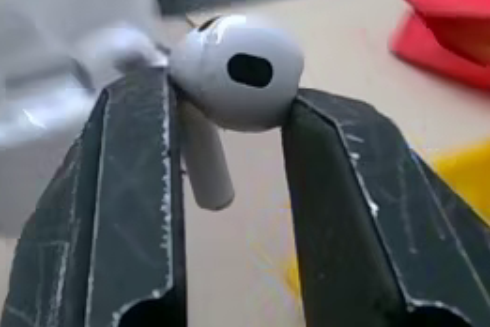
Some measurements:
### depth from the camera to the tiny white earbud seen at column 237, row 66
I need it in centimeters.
9.7 centimeters

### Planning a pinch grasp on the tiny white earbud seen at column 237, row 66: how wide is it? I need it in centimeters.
1.6 centimeters

